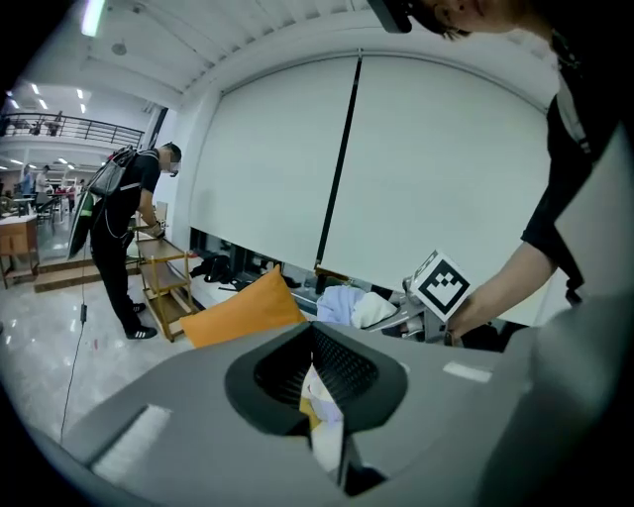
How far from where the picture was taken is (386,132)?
0.712 meters

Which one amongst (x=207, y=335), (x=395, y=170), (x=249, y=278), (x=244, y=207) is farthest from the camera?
(x=249, y=278)

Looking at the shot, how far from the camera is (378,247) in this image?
81.6 cm

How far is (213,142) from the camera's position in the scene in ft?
4.313

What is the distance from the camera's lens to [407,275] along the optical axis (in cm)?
76.9

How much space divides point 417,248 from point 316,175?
750 millimetres

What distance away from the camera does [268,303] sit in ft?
1.816

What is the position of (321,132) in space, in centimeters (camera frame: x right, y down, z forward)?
(3.3, -82.3, 85.3)

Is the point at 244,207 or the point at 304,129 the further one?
the point at 244,207

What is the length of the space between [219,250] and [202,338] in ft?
5.649

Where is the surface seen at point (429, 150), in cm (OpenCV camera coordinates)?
(65.3, -59.8, 64.0)

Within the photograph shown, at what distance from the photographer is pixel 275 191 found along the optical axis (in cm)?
102.7

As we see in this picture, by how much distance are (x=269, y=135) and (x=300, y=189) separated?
2.023 ft

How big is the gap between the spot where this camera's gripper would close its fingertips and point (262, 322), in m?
0.525

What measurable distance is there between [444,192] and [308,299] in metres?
1.223

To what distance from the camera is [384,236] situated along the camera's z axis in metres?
0.798

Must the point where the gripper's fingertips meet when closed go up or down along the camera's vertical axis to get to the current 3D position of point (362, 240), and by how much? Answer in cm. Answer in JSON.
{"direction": "up", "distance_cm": 12.8}

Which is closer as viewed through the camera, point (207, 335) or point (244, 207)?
point (207, 335)

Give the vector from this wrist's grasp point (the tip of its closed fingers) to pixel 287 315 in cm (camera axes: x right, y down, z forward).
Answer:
(-12.5, 20.0, 46.2)

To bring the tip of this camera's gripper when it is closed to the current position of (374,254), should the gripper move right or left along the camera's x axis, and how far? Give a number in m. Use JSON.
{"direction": "right", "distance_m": 0.328}

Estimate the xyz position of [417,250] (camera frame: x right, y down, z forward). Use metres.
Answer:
(0.560, -0.016, 0.738)

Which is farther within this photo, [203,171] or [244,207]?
[203,171]

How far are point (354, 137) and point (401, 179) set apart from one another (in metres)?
0.402

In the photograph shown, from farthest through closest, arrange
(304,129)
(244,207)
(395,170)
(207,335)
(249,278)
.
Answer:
(249,278), (244,207), (304,129), (395,170), (207,335)

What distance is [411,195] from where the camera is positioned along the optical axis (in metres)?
0.719

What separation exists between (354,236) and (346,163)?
44.9 cm

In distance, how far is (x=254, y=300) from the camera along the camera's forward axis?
53.9cm
